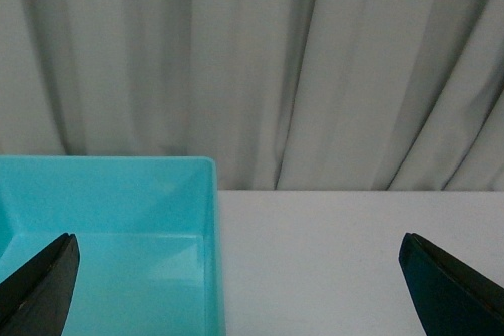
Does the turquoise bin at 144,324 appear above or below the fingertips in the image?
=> below
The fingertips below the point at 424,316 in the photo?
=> no
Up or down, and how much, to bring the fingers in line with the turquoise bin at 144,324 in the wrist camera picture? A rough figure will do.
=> down by 10 inches
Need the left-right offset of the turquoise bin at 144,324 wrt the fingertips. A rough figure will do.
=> left by 2 inches
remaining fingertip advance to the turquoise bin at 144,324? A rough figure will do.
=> 6 inches
